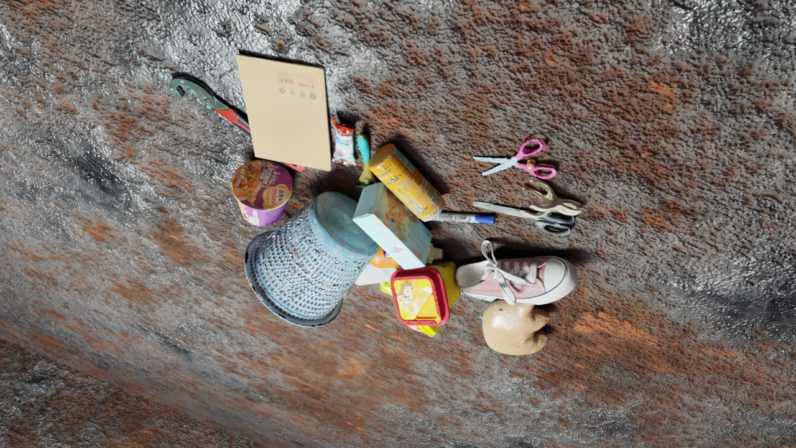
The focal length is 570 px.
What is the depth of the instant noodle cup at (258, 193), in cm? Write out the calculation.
Opposite edges: (262, 159), (262, 227)
Real size parallel to the image plane ≈ 13.0 cm
Size in pixels = 227 - 159 = 68 px
Depth = focal length · real size / size in pixels = 570 · 13.0 / 68 = 109.0 cm
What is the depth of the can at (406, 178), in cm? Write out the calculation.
Opposite edges: (376, 150), (436, 214)
Real size parallel to the image plane ≈ 15.0 cm
Size in pixels = √((436 - 376)² + (214 - 150)²) = 88 px
Depth = focal length · real size / size in pixels = 570 · 15.0 / 88 = 97.2 cm
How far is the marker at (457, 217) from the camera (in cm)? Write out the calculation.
Opposite edges: (433, 215), (494, 219)
Real size parallel to the image plane ≈ 11.2 cm
Size in pixels = √((494 - 433)² + (219 - 215)²) = 61 px
Depth = focal length · real size / size in pixels = 570 · 11.2 / 61 = 104.7 cm
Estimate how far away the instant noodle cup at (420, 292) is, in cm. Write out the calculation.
Opposite edges: (391, 295), (460, 295)
Real size parallel to the image plane ≈ 13.7 cm
Size in pixels = 460 - 391 = 69 px
Depth = focal length · real size / size in pixels = 570 · 13.7 / 69 = 113.2 cm
